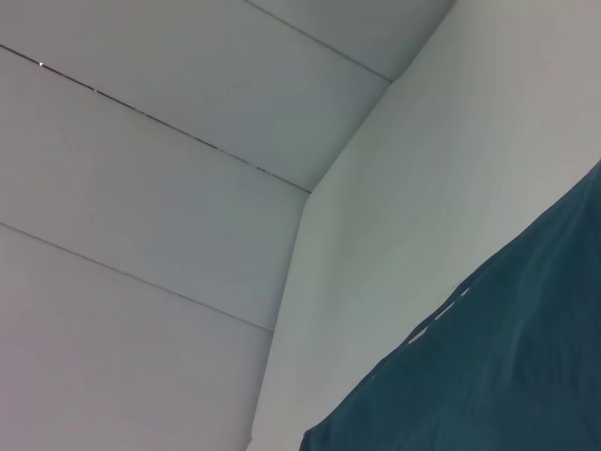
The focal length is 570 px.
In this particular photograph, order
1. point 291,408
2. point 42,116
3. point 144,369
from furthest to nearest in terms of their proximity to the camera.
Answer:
1. point 42,116
2. point 144,369
3. point 291,408

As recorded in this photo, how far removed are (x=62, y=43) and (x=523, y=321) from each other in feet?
3.339

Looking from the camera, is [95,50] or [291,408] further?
[95,50]

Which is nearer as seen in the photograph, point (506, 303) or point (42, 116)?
point (506, 303)

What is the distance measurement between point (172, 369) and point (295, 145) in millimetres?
522

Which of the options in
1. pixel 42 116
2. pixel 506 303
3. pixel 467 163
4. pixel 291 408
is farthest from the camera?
pixel 42 116

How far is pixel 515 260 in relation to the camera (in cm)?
48.3

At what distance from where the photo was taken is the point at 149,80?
1.142 meters

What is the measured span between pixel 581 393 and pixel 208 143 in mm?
1015

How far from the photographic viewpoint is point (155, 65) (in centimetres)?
111.1

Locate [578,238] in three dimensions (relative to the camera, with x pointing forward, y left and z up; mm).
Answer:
(420, -199, -7)

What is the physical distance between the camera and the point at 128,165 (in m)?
1.161

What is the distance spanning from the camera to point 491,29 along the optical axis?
0.742 metres

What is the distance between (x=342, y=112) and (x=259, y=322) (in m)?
0.449

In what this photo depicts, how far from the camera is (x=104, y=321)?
100.3 cm

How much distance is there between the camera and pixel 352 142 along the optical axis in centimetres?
116.5

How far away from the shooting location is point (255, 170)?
50.70 inches

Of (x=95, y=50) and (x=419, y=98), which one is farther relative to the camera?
(x=95, y=50)

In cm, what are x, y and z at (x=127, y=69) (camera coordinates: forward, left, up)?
(112.9, 35.3, 31.3)

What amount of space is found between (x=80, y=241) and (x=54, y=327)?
0.167 m

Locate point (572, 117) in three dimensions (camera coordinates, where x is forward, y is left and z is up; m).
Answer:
(0.491, -0.228, 0.094)

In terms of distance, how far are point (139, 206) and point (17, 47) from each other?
0.393 metres

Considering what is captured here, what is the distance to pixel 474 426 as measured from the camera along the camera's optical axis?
44.1 centimetres
